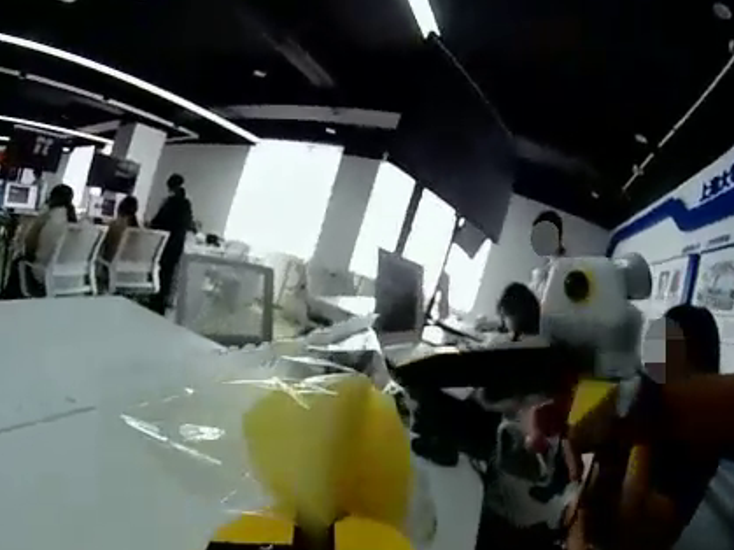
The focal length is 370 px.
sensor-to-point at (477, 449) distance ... 0.686m
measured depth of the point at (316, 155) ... 4.242m
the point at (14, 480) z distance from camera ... 0.197m
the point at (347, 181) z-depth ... 4.112m
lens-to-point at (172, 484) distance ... 0.324m
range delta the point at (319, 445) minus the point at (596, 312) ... -0.151m
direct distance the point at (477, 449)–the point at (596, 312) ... 0.550m
